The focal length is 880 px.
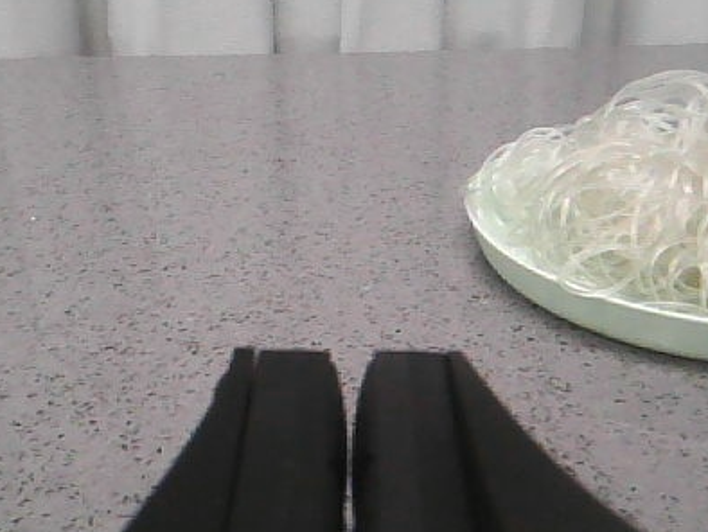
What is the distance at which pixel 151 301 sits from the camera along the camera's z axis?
12.83 inches

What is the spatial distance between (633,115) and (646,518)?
16.9 cm

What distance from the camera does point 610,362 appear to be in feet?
0.933

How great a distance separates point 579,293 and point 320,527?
21.9 centimetres

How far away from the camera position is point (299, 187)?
0.425 m

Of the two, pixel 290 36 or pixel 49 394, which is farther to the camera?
pixel 290 36

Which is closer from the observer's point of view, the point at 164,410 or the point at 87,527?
the point at 87,527

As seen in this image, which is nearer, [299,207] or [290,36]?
[299,207]

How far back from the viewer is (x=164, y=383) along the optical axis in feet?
0.912

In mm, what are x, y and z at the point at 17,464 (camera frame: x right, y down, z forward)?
(-91, 54, 245)

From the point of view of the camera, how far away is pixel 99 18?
0.699 m

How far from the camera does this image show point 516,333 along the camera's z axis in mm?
301

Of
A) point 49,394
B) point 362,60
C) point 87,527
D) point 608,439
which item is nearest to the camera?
point 87,527

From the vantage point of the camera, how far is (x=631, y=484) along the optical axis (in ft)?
0.766

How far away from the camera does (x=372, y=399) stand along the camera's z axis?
0.106 meters

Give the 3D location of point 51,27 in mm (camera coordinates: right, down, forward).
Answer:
(-238, -187, 684)

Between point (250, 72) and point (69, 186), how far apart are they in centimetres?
23.7

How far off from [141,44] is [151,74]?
65 millimetres

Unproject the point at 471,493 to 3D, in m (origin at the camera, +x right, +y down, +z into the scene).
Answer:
(0.012, 0.022, 0.089)

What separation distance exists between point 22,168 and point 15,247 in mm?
103

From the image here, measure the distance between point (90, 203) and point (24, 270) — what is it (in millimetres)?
70

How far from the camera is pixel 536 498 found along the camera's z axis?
82 millimetres

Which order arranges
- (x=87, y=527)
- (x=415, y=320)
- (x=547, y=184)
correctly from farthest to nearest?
1. (x=547, y=184)
2. (x=415, y=320)
3. (x=87, y=527)
